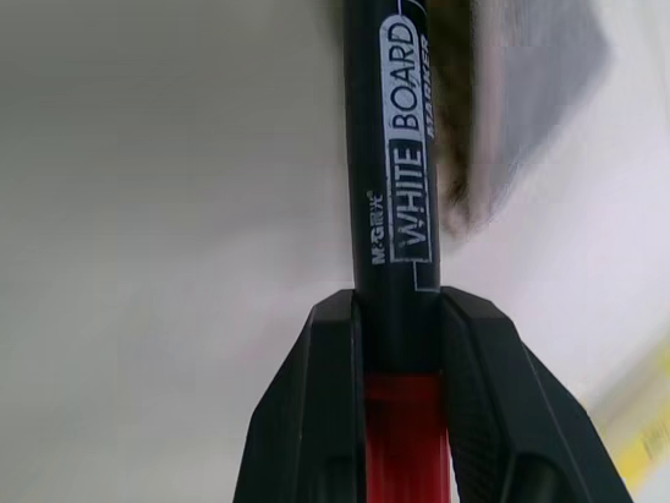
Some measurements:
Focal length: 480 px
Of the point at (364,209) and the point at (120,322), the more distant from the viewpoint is the point at (120,322).
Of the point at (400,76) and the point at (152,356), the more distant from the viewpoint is the point at (152,356).
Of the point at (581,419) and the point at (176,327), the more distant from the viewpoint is the point at (176,327).
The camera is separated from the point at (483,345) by 7.1cm.
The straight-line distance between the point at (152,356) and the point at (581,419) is 9.8cm.
